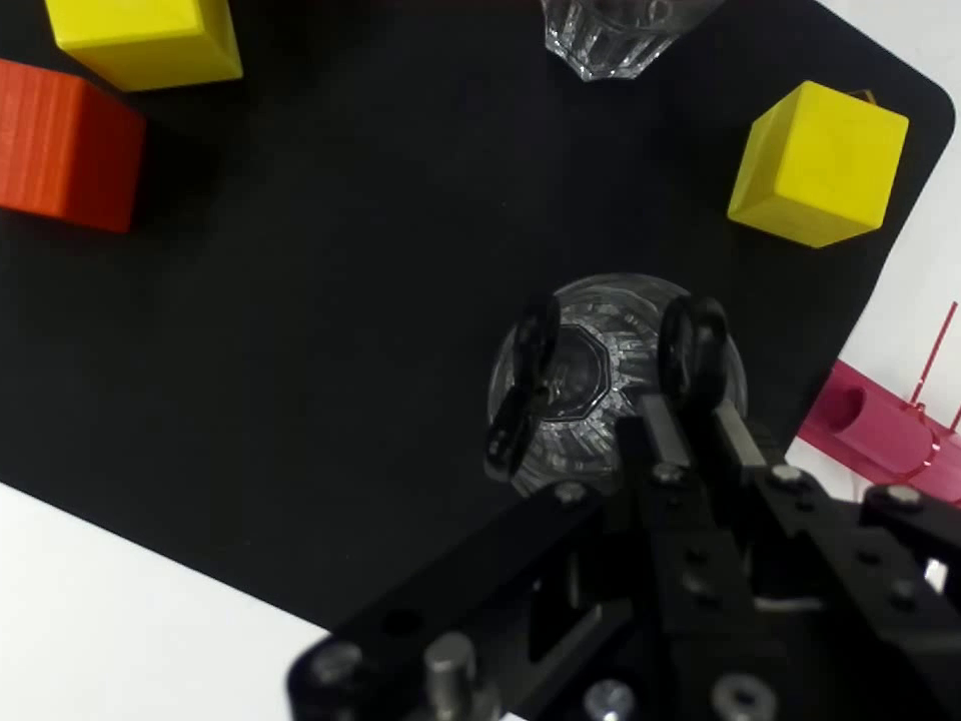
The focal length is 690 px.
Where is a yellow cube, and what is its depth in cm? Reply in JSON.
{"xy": [827, 138], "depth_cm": 28.0}
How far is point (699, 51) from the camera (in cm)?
32.3
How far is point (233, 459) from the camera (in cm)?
30.4
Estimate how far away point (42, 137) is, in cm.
24.0
